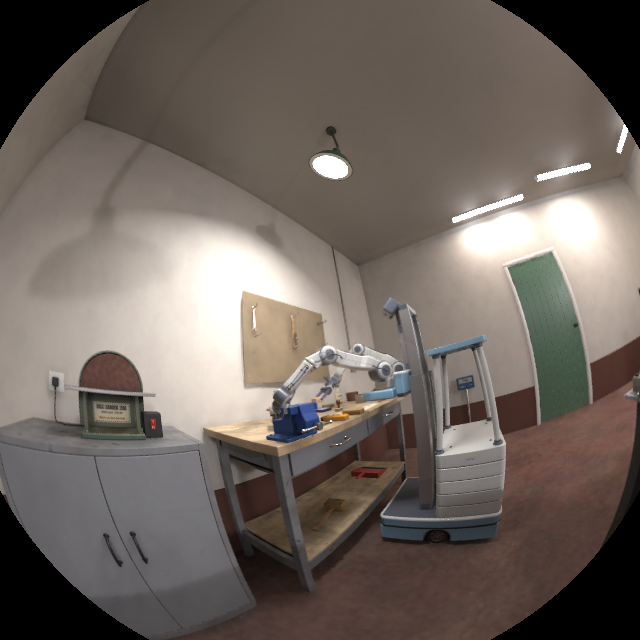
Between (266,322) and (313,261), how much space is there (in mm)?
1082

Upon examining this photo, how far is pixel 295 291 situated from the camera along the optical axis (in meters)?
1.928

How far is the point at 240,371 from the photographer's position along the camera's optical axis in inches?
49.70

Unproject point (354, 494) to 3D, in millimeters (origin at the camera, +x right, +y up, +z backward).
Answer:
(235, -1189, -1145)

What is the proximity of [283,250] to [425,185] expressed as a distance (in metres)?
1.643

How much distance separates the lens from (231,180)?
1562 millimetres

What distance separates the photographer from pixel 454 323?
2374mm

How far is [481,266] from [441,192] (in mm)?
1082

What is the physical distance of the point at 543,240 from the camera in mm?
1635

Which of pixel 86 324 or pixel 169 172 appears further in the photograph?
pixel 169 172

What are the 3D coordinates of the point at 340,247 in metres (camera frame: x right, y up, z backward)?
(0.278, 0.984, -2.847)

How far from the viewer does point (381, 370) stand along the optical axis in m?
1.088

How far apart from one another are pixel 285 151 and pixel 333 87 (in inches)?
26.33

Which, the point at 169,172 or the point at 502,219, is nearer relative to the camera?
the point at 169,172

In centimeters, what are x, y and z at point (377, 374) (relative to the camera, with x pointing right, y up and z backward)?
(29.9, -28.3, -108.6)

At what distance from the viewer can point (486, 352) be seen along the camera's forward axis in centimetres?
206.2

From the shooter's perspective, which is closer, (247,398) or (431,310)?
(247,398)

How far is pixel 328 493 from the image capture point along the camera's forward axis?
1210 mm

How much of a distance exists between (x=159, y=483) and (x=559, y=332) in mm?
3493

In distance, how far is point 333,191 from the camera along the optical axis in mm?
1889

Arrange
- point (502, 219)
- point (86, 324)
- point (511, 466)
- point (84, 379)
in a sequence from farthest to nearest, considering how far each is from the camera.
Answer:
point (502, 219)
point (511, 466)
point (86, 324)
point (84, 379)

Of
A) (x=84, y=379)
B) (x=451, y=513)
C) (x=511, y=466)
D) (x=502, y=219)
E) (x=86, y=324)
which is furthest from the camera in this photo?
(x=502, y=219)

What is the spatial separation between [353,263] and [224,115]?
2.672 meters
